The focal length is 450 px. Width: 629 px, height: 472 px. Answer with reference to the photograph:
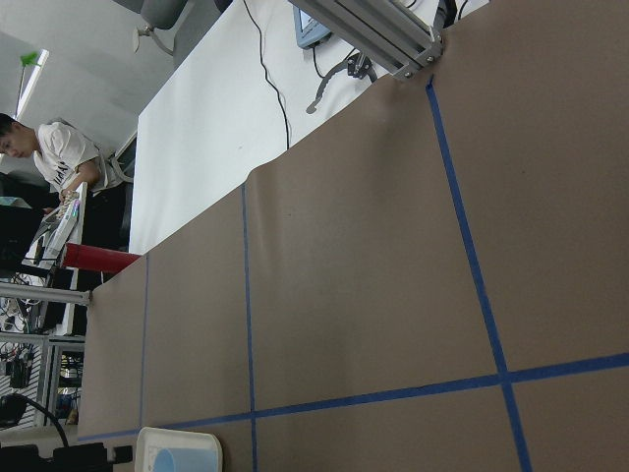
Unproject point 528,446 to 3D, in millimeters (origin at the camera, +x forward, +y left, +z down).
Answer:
(396, -185, 185)

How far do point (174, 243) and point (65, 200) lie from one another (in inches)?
56.73

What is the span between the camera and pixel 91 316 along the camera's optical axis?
130.4 centimetres

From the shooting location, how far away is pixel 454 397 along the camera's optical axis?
455 mm

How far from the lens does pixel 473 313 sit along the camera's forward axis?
45.7 centimetres

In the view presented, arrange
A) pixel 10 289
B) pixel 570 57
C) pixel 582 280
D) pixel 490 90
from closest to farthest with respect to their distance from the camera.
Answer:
pixel 582 280, pixel 570 57, pixel 490 90, pixel 10 289

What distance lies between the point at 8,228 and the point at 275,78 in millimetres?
1504

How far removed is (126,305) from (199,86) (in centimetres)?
65.7

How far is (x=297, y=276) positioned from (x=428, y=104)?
299 mm

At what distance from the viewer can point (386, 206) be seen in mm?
569

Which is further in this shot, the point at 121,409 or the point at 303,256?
the point at 121,409

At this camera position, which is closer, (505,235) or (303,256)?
(505,235)

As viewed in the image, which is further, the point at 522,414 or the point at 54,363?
the point at 54,363

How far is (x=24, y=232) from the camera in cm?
193.4

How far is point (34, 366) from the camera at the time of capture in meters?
1.769

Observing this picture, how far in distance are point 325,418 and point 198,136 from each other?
0.925 m

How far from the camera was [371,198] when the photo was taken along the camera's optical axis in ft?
1.937

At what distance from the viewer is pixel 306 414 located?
601 mm

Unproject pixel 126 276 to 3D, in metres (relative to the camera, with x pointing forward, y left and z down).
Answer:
(1.166, 0.486, 0.108)

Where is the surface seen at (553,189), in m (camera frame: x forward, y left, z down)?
(0.423, -0.222, -0.042)

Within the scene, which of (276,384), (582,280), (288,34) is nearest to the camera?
(582,280)

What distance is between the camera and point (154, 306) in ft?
3.310

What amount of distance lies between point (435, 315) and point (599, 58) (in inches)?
11.42
